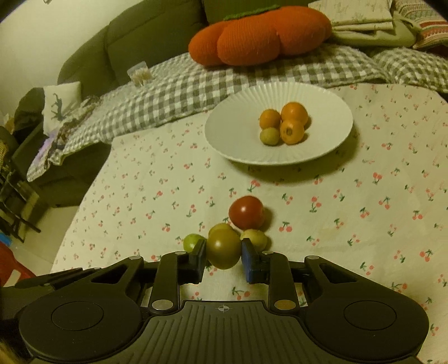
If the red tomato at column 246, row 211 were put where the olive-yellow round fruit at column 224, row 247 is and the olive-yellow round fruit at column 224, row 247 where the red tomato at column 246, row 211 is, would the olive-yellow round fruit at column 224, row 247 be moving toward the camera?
no
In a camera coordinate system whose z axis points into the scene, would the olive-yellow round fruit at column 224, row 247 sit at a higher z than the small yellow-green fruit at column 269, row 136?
no
